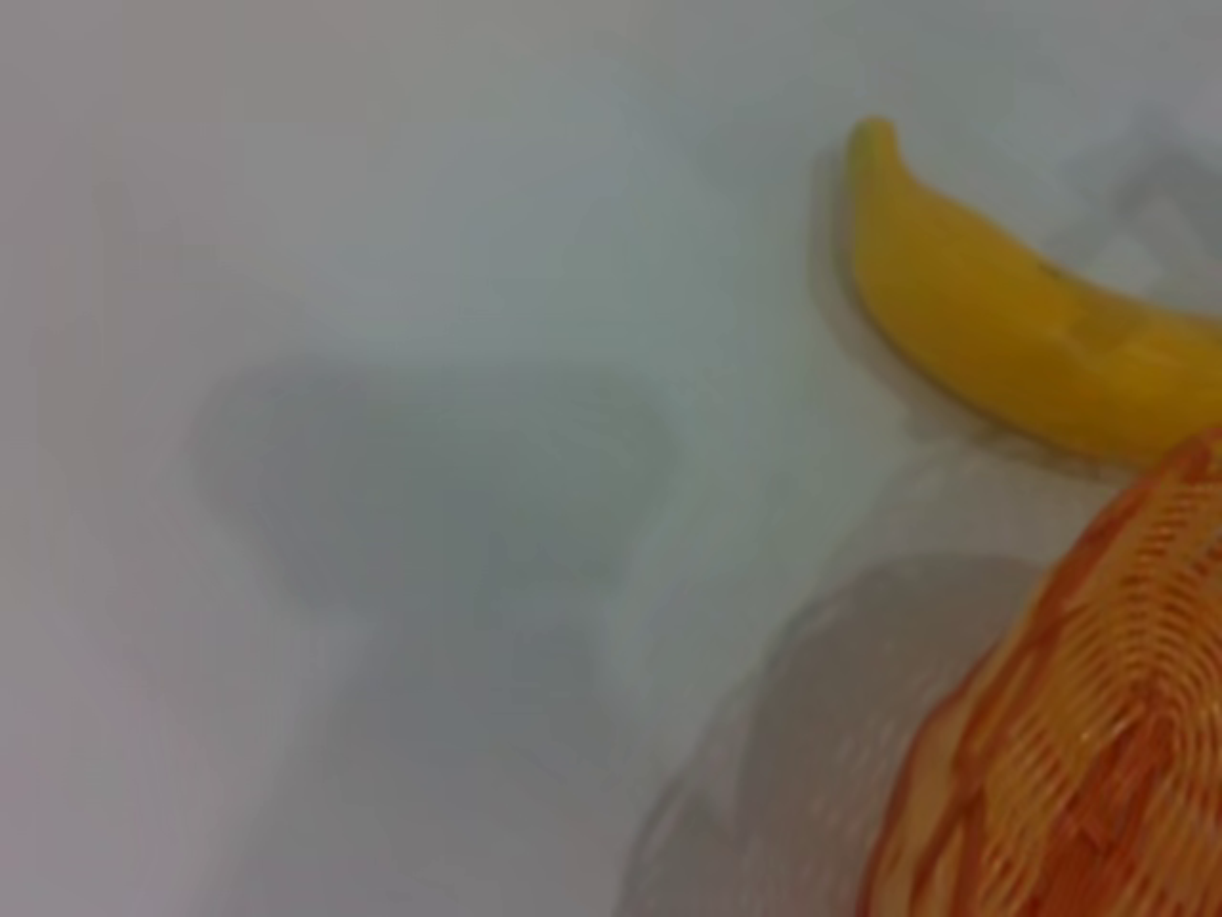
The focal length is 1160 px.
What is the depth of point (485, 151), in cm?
31.5
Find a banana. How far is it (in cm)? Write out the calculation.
Pixel: (1012, 335)
Opposite edges: (962, 402), (1047, 261)
Span in pixels = √((1047 - 962)² + (402 - 261)²) = 165 px
Real span ≈ 4.2 cm
Depth = focal length × real span / span in pixels = 1160 × 4.2 / 165 = 29.5 cm
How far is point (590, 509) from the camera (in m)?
0.271
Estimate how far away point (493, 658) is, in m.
0.249
